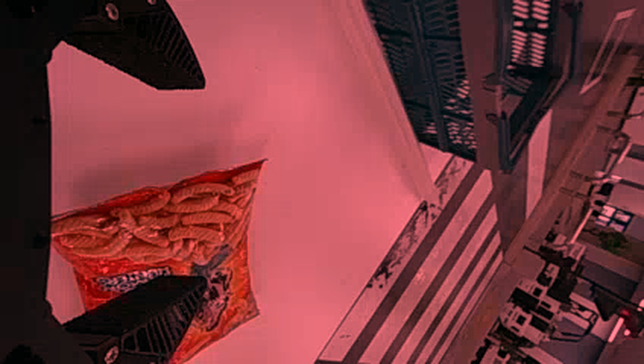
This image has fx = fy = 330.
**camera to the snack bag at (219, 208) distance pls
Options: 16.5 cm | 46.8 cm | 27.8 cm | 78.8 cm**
27.8 cm

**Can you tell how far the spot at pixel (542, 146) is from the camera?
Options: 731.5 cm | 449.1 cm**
449.1 cm

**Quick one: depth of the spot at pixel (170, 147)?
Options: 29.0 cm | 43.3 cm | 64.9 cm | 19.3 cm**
29.0 cm

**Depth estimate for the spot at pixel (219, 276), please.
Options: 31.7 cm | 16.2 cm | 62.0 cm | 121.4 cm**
31.7 cm

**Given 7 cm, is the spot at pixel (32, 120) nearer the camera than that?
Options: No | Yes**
No

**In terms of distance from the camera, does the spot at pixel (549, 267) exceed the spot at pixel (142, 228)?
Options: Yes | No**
Yes

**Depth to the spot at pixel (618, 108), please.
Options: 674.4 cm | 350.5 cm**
674.4 cm

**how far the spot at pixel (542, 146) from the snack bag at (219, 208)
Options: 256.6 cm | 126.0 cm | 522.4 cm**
522.4 cm

